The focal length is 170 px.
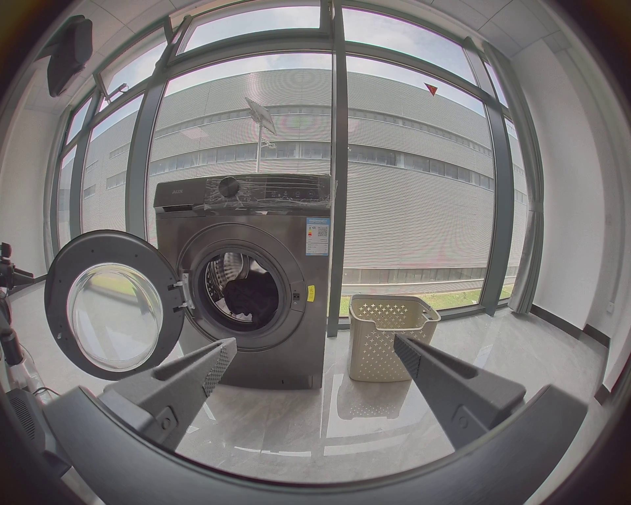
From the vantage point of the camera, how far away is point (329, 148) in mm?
976

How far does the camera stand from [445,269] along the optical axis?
113.1cm

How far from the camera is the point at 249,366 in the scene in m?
0.57

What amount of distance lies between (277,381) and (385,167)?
1286 millimetres

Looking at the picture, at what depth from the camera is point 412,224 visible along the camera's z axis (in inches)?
41.21

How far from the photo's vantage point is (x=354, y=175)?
974 millimetres

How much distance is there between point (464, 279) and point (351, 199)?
3.952ft

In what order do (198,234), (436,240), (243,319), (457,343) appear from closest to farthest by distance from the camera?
(198,234), (243,319), (457,343), (436,240)

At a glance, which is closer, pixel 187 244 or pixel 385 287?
pixel 187 244

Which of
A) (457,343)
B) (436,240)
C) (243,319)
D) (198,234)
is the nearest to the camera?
(198,234)

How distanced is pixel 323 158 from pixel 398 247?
75.1cm

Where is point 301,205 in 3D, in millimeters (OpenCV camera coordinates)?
(-37, -132, 472)

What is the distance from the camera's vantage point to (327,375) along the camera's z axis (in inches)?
28.01

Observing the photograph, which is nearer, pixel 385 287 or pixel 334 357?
pixel 334 357

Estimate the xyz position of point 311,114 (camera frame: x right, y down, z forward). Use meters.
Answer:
(-0.020, -0.898, 0.930)

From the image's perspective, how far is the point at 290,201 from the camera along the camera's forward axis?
461 mm

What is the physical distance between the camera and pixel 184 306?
0.49m

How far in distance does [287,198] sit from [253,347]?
1.742 feet

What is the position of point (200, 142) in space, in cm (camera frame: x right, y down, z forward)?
(-80.2, -77.1, 93.5)

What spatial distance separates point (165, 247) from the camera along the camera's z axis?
46.8cm

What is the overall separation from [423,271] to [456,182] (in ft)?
2.41

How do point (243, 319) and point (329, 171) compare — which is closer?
point (243, 319)

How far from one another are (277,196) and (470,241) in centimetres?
151.5
